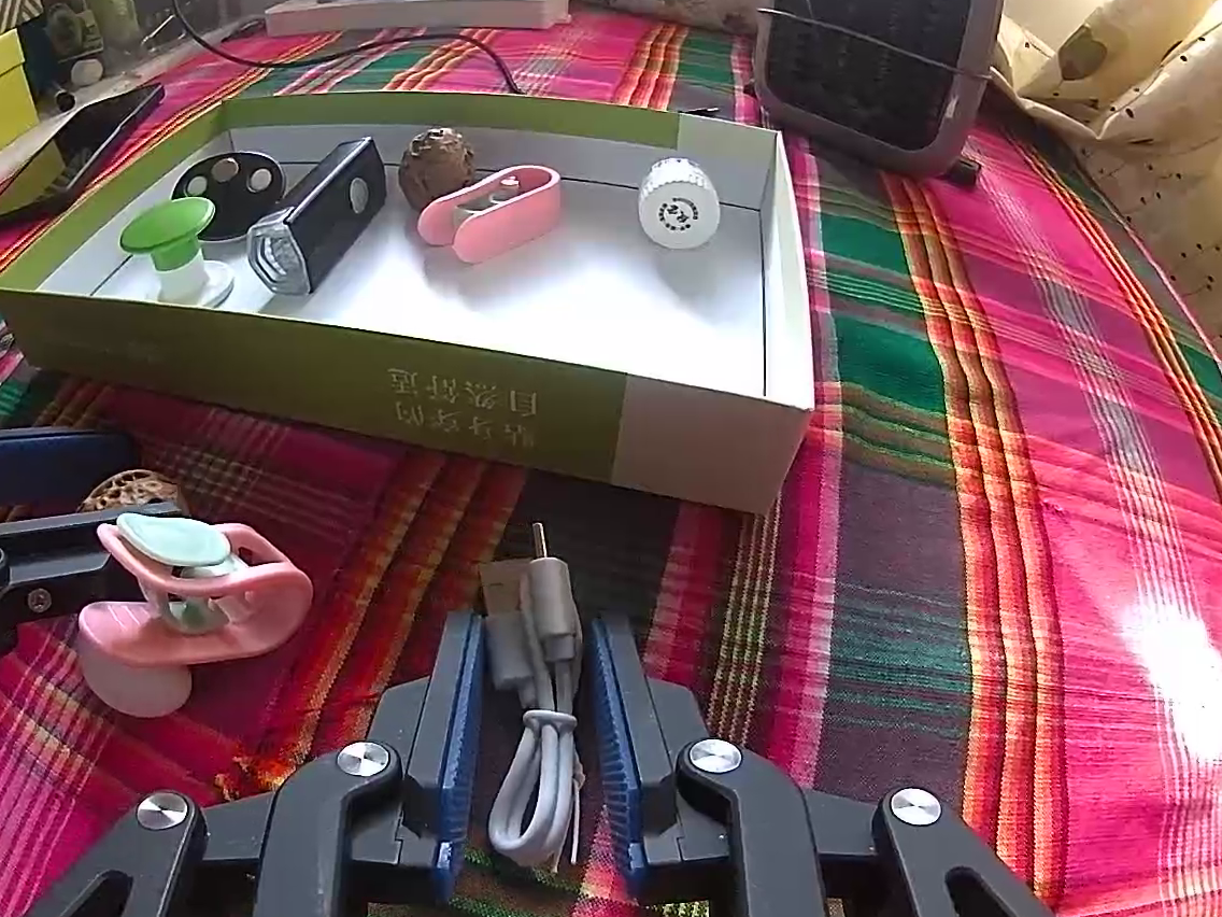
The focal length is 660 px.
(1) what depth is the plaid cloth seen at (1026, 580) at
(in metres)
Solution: Approximately 0.13 metres.
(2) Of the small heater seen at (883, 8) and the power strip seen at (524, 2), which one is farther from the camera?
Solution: The power strip is the farther one.
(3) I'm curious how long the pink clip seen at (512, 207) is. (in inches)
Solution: My estimate is 2 inches.
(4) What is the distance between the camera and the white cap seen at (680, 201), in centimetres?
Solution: It's roughly 20 centimetres from the lens.
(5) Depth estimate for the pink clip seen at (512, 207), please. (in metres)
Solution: It's about 0.20 metres away.
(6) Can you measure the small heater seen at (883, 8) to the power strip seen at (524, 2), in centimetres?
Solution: Somewhere around 28 centimetres.
